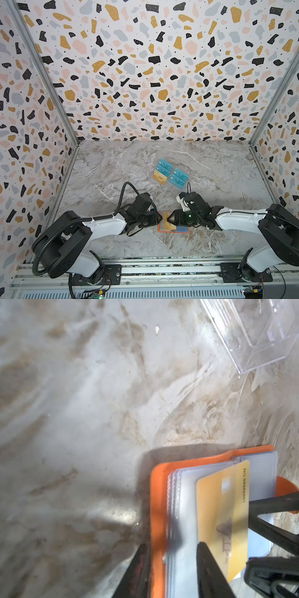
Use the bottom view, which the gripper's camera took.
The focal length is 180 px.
What's the straight-line gap from fingertip to the orange card holder near x=158, y=506, in cm?
2.5
how far forward along the approach axis is the gold card near x=222, y=506 relative to the finger tips
(Unit: cm)
3.2
Camera view: the gold card near x=222, y=506 left or right of the gripper?
right
Teleop check: in the wrist view, should I jog up or down to line up with the gold card near x=222, y=506, and how far, in cm? Count down as positive.
-0.3
